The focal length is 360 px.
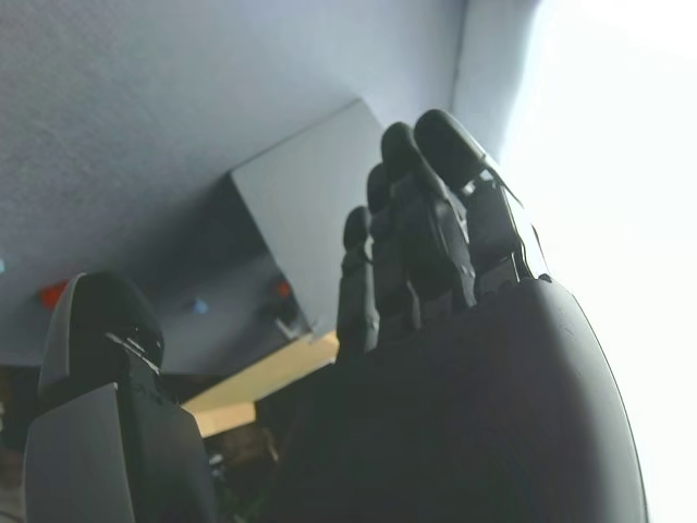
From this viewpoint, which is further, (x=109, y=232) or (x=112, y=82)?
(x=109, y=232)

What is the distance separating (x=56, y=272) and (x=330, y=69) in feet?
1.007

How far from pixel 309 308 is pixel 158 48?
19.3 centimetres

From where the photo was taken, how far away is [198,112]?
262 mm

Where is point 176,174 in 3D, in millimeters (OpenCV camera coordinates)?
(-164, -86, 300)

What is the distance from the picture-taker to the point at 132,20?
193mm

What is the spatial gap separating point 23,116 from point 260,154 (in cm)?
16.1

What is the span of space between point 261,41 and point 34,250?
25.1 cm

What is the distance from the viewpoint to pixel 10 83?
0.188m

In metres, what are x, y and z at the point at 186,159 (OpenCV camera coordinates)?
(-0.152, -0.097, 0.292)

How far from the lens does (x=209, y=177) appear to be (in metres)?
0.321

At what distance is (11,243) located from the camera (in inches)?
10.76

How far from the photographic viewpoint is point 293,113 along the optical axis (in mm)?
306

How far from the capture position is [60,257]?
0.312 meters

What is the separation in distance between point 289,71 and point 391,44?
3.65 inches

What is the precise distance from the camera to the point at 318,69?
0.925ft

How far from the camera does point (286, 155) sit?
323 millimetres

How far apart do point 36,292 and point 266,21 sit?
1.062 feet

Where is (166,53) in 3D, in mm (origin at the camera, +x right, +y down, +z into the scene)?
(-127, -137, 217)

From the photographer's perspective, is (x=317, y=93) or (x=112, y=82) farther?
(x=317, y=93)
